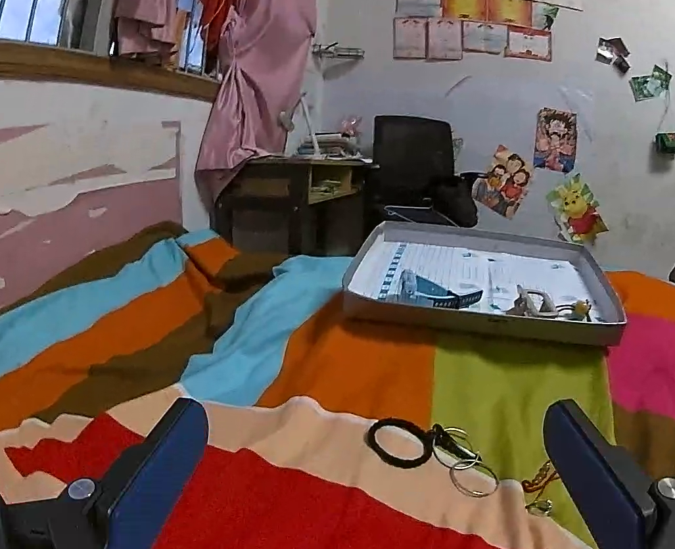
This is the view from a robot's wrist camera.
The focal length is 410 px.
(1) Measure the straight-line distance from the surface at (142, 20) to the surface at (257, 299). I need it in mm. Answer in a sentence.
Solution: Going straight from the surface at (142, 20) to the surface at (257, 299) covers 791 millimeters.
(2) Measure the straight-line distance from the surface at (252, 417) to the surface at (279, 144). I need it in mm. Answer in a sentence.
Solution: Going straight from the surface at (252, 417) to the surface at (279, 144) covers 1594 millimeters.
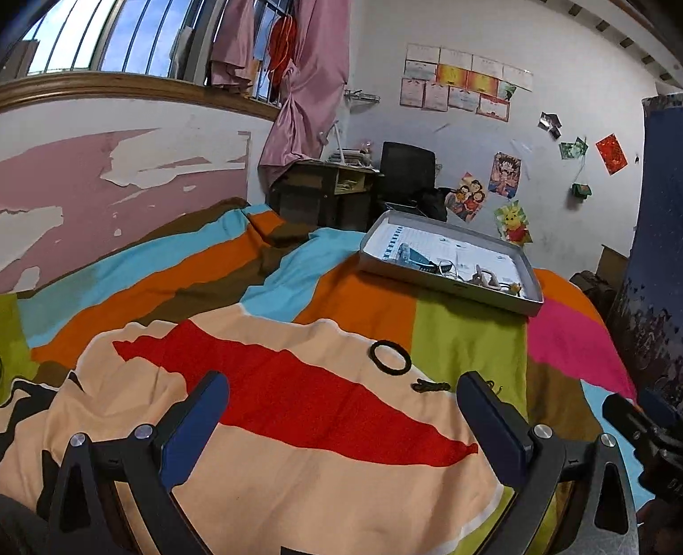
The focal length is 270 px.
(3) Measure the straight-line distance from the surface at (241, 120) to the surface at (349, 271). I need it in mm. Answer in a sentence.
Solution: Going straight from the surface at (241, 120) to the surface at (349, 271) covers 967 millimeters.
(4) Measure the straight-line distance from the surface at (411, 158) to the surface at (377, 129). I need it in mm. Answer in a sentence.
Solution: Going straight from the surface at (411, 158) to the surface at (377, 129) covers 443 millimeters.
